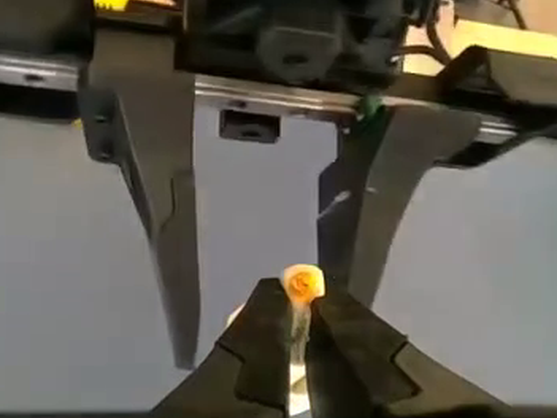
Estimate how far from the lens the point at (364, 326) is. Around 3.2 inches.
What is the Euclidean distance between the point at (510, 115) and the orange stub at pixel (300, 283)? Around 3.8 inches.
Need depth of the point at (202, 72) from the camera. Around 5.6 inches.
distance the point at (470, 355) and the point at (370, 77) Around 10.8 inches.
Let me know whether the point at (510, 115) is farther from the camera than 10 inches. Nope.
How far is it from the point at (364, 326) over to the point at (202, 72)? Around 3.5 inches.
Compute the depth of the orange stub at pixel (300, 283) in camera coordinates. Around 4.0 inches.
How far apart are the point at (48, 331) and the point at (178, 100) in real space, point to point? Around 10.9 inches.
